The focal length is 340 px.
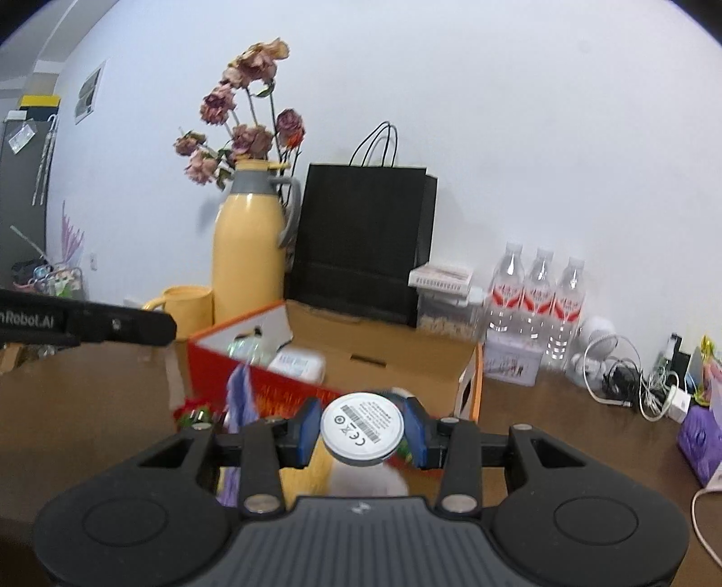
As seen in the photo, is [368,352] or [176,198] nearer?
[368,352]

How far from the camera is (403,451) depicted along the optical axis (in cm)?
29.7

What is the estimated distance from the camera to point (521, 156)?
54.4 cm

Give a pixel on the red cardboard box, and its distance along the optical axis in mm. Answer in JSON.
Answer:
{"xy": [343, 361], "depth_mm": 528}

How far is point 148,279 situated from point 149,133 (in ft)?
1.882

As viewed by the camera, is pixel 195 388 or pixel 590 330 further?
pixel 590 330

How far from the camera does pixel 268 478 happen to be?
6.5 cm

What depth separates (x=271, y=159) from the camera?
64.5cm

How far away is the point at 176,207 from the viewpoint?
94.1 centimetres

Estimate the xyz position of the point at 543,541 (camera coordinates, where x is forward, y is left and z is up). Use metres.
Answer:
(0.042, -0.030, -0.036)

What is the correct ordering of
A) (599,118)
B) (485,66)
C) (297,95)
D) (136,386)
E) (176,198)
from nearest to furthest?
(136,386) → (599,118) → (485,66) → (297,95) → (176,198)

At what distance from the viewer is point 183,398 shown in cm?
36.7

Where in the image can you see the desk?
(542, 420)

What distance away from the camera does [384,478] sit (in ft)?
0.759

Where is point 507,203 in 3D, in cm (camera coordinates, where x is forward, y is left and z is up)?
(58.2, -28.5, 24.0)

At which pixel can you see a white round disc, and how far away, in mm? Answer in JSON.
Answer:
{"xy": [362, 428], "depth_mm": 134}

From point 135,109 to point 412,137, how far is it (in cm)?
120.3

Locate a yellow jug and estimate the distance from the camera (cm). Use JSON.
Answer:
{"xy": [248, 253], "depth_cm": 54.0}

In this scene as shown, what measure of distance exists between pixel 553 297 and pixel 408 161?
0.398m

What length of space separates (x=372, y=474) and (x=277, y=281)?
1.444 ft

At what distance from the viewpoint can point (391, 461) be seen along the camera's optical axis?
0.308m

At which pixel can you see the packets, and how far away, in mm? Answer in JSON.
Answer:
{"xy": [298, 364], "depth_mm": 400}
